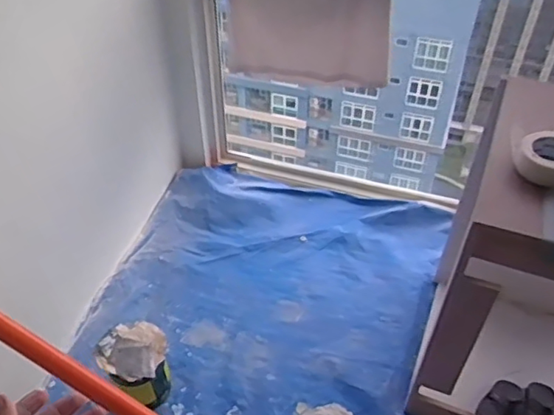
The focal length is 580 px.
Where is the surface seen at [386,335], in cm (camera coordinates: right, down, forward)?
(33.6, 39.6, 180.4)

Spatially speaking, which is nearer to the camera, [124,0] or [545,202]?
[545,202]

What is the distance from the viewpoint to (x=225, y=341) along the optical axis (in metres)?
1.77

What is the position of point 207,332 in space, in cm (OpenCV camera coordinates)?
(-21.6, 38.7, 178.0)

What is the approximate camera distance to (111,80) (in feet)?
6.28

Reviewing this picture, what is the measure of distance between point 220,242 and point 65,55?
0.80 meters

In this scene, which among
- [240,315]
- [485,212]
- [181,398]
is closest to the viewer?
[485,212]

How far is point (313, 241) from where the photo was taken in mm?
2063

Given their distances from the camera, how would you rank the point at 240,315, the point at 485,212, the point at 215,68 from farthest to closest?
the point at 215,68 > the point at 240,315 > the point at 485,212

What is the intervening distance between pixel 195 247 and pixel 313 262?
41.8cm

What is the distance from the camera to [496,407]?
1522 millimetres

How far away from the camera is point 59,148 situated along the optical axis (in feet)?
6.12

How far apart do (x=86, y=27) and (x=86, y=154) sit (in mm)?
411

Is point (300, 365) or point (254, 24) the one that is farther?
point (254, 24)

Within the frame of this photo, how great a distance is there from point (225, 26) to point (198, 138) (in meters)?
0.43

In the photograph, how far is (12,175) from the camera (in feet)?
5.79

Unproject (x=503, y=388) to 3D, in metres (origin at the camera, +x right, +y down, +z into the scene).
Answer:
(0.609, 0.491, 1.599)

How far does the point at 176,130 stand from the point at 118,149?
243mm

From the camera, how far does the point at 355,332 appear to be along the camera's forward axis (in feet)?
5.99

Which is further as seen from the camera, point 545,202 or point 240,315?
point 240,315

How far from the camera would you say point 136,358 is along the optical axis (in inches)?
58.14

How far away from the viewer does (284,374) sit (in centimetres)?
170.9

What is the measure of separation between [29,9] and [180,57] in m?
0.50
